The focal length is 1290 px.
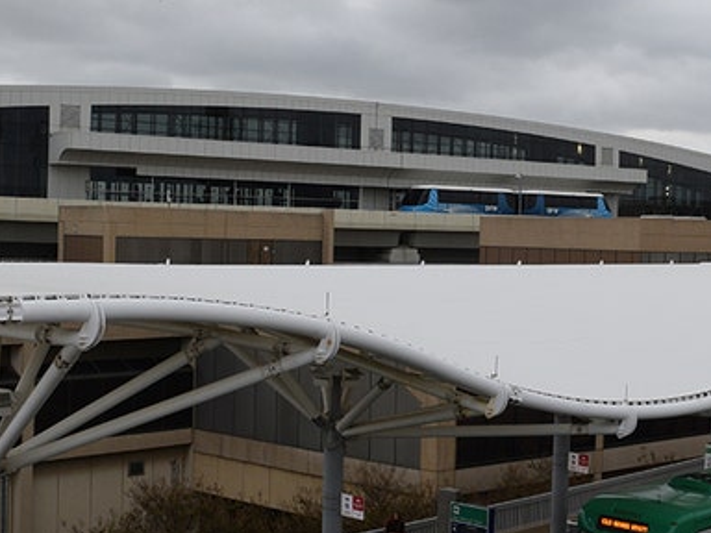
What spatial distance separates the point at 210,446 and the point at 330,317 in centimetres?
1944

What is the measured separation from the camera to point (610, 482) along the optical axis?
3238 centimetres

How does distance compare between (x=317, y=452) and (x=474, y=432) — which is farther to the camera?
(x=317, y=452)

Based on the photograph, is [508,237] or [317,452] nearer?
[317,452]

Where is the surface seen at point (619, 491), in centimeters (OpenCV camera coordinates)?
(663, 565, 3199)

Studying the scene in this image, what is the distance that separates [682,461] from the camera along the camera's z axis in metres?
40.4

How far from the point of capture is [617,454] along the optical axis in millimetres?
39841

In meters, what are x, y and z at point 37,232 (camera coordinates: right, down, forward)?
(-15.87, -1.69, 64.47)

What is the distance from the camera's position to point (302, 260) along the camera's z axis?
5744 cm

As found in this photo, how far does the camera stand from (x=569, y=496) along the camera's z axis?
1183 inches

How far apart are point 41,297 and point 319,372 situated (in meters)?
7.21

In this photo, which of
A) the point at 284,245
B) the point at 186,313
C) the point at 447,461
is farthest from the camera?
the point at 284,245

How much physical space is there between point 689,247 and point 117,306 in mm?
46391

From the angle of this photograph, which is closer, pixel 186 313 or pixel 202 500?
pixel 186 313

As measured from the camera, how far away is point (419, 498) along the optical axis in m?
32.5

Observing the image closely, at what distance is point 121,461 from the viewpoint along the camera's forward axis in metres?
35.5

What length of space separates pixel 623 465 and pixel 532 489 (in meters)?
5.63

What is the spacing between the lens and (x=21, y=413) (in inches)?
681

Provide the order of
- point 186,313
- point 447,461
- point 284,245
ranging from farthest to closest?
point 284,245 > point 447,461 > point 186,313

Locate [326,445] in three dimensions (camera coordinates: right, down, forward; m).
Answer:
(-0.52, 3.23, 23.05)

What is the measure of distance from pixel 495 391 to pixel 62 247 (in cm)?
3475

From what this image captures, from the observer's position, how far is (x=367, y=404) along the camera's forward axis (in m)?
22.7

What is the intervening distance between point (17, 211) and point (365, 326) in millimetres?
44110
